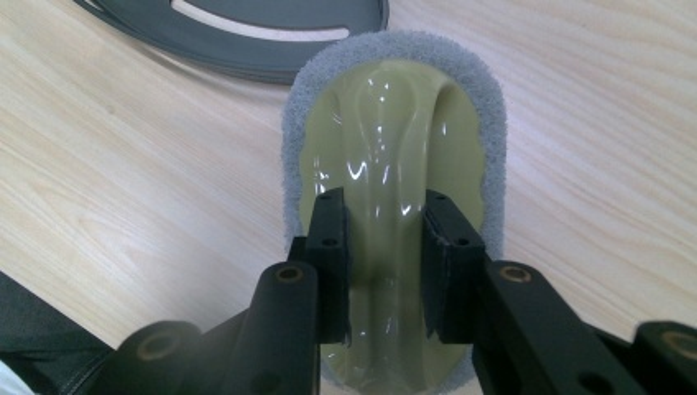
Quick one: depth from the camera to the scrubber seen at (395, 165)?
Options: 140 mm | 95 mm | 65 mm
95 mm
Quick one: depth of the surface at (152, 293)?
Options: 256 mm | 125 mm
256 mm
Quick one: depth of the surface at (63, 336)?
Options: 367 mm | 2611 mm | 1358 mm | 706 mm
367 mm
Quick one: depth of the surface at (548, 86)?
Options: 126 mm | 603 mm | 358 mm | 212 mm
212 mm
